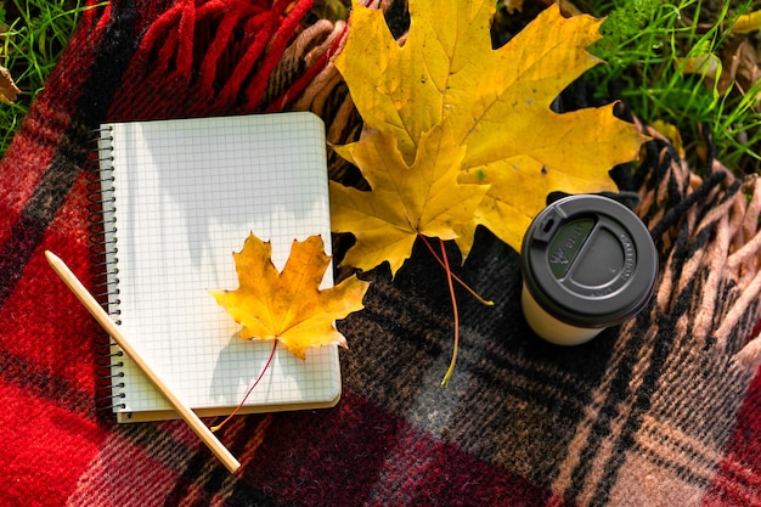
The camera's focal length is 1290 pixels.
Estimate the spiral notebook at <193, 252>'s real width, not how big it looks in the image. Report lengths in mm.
Approx. 157 millimeters.
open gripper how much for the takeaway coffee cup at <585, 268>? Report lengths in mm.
Approx. 88 millimeters.
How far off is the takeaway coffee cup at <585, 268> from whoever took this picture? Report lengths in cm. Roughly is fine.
Approx. 82 centimeters.
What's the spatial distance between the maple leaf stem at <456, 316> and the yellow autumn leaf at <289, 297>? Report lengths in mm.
Approx. 115 millimeters.
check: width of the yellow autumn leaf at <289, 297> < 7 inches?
Yep.
